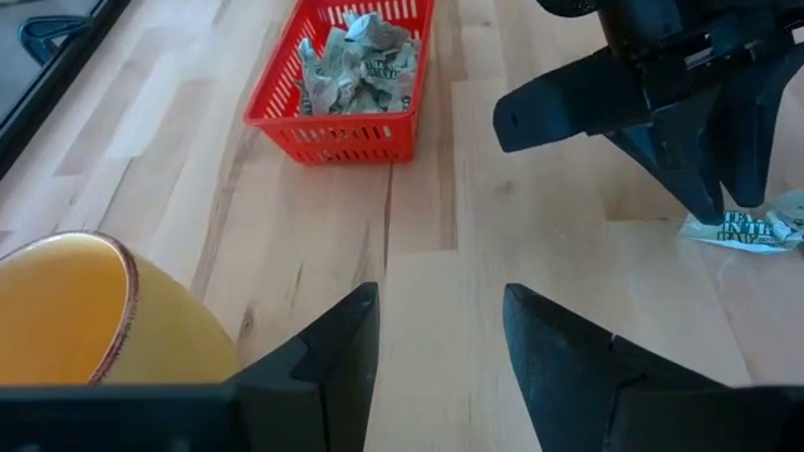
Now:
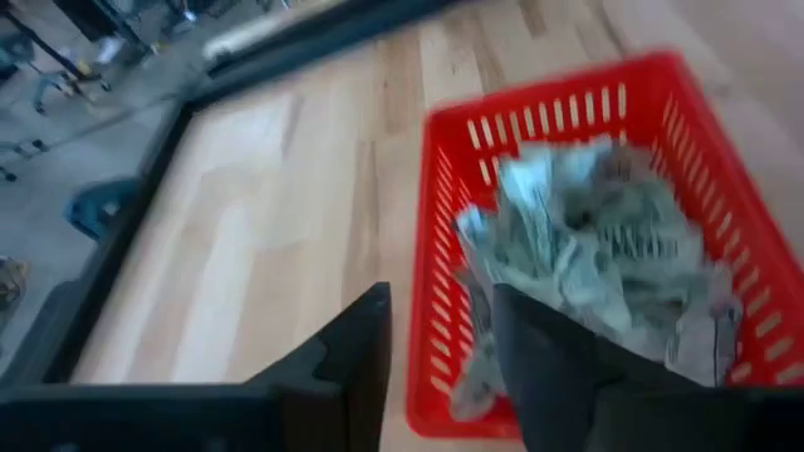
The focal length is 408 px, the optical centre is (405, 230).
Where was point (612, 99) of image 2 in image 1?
[407, 5]
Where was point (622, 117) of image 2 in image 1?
[414, 19]
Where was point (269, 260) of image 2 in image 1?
[190, 88]
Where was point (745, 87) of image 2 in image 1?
[498, 23]
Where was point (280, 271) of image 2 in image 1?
[197, 94]
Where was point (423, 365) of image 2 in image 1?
[259, 105]
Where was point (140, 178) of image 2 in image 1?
[90, 21]
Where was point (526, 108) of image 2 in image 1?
[361, 3]
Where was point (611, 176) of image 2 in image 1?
[394, 47]
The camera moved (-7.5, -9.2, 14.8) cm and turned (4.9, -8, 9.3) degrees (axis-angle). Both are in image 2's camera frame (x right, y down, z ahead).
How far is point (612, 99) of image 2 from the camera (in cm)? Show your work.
Same point in image 1: (407, 5)
Lens distortion: small
Corrected for the turn = (407, 5) rotated by (-4.9, 8, -9.3) degrees = (430, 46)
Shift in x = 430 - 612 = -182 px
Pixels from centre = 430 - 405 = 25 px
Depth = (focal length * move right - pixels from centre * move ahead) / shift = (408 * (-7.5) - 25 * 14.8) / (-182) = (-3060 - 370) / (-182) = -3430 / (-182) = 18.8 cm
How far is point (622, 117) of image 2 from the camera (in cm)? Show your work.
Same point in image 1: (414, 19)
Lens distortion: small
Corrected for the turn = (414, 19) rotated by (-4.9, 8, -9.3) degrees = (439, 57)
Shift in x = 439 - 622 = -183 px
Pixels from centre = 439 - 405 = 34 px
Depth = (focal length * move right - pixels from centre * move ahead) / shift = (408 * (-7.5) - 34 * 14.8) / (-183) = (-3060 - 503.2) / (-183) = -3563.2 / (-183) = 19.5 cm
